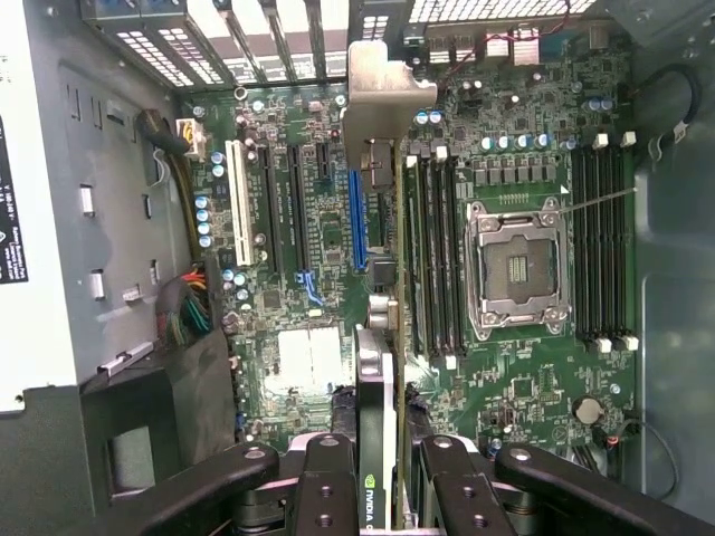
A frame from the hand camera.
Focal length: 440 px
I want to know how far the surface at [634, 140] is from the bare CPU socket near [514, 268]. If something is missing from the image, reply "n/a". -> 11.9cm
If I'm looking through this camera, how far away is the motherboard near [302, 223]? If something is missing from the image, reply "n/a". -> 31.6cm
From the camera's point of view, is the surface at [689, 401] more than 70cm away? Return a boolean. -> false
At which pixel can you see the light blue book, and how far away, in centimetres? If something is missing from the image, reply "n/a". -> n/a
